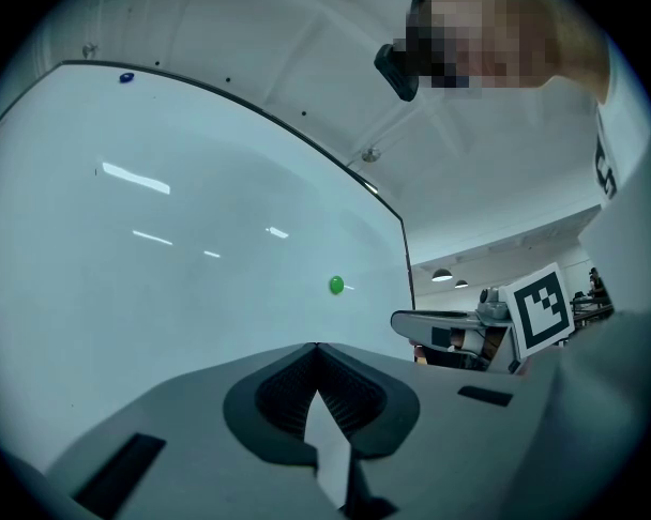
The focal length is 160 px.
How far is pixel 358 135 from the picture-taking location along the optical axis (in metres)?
2.05

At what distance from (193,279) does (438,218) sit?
3.19 m

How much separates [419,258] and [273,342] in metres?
2.92

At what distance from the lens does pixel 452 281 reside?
14.172ft

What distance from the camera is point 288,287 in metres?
0.22

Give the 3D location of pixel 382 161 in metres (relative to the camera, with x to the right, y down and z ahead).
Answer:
(0.908, -1.567, 2.255)

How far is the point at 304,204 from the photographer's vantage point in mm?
272

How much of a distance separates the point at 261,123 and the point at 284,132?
51mm

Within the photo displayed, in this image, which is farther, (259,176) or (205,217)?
(259,176)

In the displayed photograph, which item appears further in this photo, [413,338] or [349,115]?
[349,115]

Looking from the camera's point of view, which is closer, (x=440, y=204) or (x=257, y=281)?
(x=257, y=281)

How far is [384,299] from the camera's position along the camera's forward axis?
1.266 feet

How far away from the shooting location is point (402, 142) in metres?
1.90

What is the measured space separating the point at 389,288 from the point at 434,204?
9.586ft

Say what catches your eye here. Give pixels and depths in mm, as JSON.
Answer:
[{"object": "green magnet", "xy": [336, 285], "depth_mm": 279}]

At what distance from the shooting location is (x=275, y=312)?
194 mm

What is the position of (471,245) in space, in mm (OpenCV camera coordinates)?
(2154, -220, 1916)

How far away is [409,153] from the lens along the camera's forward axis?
206.4cm
